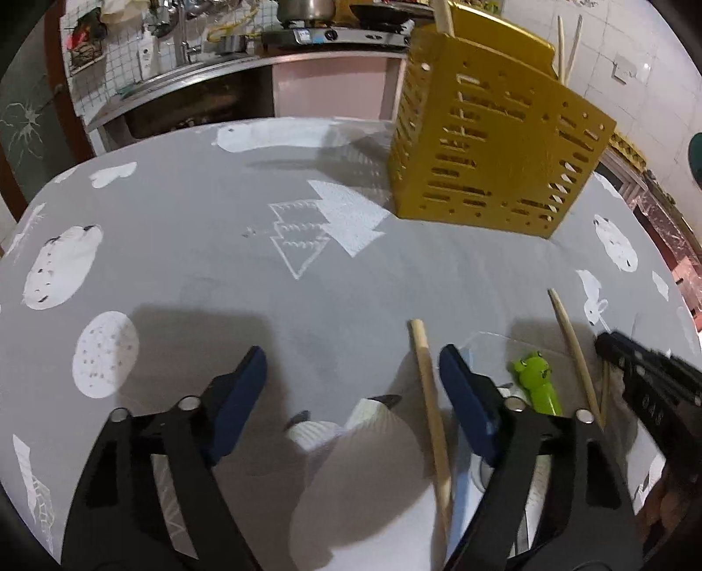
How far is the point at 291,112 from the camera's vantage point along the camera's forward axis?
85.1 cm

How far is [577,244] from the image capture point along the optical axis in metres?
0.197

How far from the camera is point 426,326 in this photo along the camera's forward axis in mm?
139

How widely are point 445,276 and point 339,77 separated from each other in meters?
1.050

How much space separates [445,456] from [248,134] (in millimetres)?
302

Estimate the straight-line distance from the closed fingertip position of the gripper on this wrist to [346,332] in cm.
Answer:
1.0

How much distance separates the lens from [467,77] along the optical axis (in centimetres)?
10.3

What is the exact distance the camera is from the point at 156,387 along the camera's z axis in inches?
4.08

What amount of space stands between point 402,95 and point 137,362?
24.7 cm

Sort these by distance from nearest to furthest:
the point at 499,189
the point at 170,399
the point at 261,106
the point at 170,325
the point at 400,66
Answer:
the point at 170,399 → the point at 170,325 → the point at 499,189 → the point at 261,106 → the point at 400,66

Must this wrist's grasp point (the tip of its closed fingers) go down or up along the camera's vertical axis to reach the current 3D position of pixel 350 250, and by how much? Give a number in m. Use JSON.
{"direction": "up", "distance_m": 0.052}

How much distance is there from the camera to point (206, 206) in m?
0.175

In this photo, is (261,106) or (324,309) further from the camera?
(261,106)

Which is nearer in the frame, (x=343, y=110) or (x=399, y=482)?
(x=399, y=482)

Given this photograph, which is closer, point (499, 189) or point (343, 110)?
point (499, 189)

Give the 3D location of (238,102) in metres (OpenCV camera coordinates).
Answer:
(-0.394, -0.625, 0.745)

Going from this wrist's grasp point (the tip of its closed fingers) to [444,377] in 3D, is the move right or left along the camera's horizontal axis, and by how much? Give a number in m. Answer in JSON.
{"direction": "right", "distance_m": 0.039}

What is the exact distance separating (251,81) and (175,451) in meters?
1.040

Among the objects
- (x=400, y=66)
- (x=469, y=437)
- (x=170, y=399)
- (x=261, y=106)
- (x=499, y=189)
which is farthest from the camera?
(x=400, y=66)

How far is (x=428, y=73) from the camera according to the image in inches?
4.31

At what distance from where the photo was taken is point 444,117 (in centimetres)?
12.6

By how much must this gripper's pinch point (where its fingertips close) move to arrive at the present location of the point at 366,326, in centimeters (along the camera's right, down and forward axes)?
(0.8, -1.1, 0.6)

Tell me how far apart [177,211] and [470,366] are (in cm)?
22.2

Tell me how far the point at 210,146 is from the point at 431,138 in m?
0.213

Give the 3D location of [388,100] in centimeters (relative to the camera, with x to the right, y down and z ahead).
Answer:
(17.5, -84.2, 107.0)

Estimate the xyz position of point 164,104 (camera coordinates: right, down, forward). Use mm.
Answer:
(-580, -543, 557)

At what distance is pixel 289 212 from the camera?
17.6cm
